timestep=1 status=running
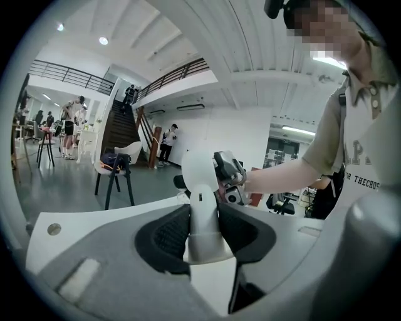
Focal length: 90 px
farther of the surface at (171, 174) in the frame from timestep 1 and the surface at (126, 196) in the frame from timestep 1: surface at (171, 174) in the frame from timestep 1
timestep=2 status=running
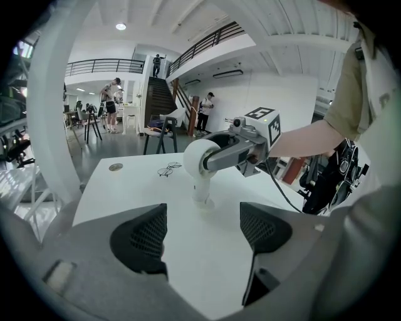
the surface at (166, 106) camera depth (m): 3.3
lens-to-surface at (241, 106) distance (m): 2.7
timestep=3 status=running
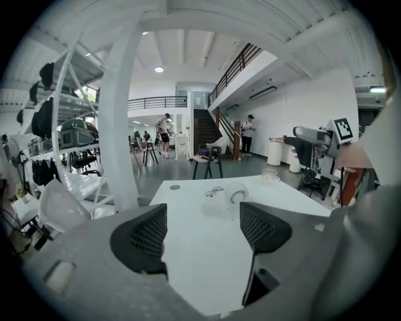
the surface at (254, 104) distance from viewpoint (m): 3.3
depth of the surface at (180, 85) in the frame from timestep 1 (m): 2.2
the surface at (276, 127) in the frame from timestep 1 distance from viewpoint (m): 2.9
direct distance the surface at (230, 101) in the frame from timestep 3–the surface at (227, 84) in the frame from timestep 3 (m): 0.9
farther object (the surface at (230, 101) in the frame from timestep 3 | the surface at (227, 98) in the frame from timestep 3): surface at (230, 101) in the frame from timestep 3
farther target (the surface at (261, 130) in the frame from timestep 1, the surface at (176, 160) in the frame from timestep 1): surface at (176, 160) in the frame from timestep 1
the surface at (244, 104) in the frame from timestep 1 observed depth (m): 2.5
